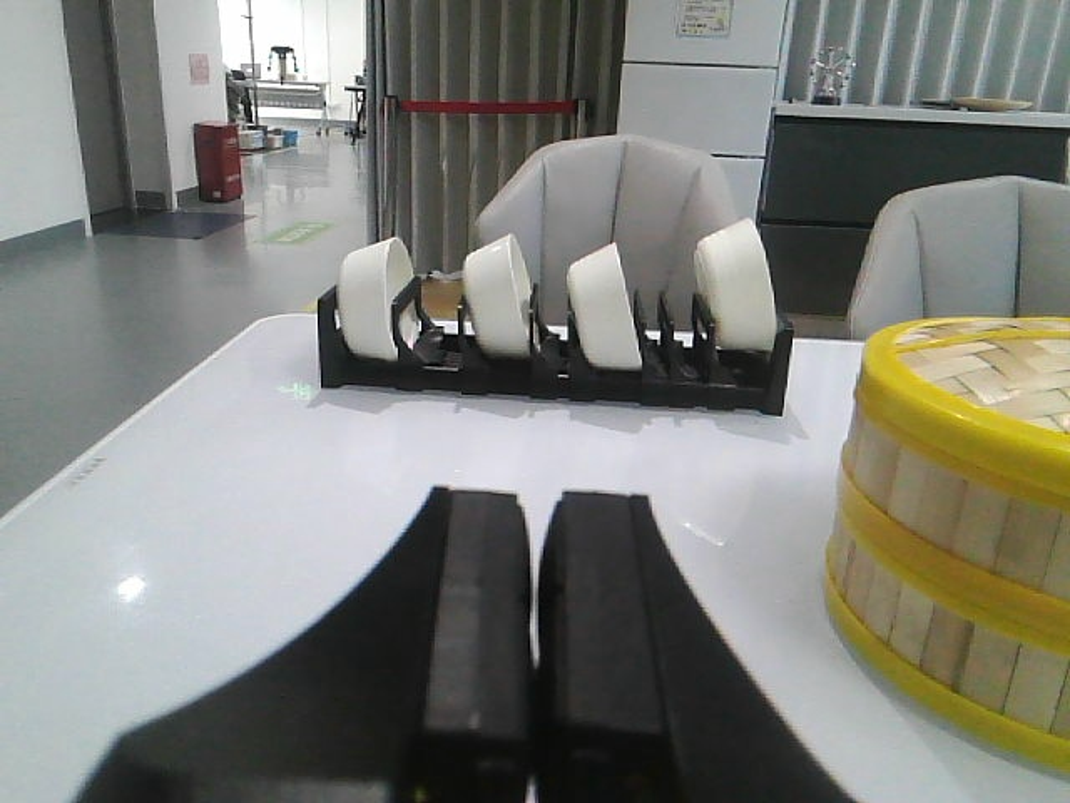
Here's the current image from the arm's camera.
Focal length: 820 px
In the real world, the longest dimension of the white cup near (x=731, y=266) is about 4.1 inches.
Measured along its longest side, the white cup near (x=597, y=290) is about 3.9 inches.
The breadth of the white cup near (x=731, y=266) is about 2.3 inches.
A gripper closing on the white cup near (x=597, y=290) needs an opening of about 1.8 inches.
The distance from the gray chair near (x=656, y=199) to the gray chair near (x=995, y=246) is 23.5 inches.
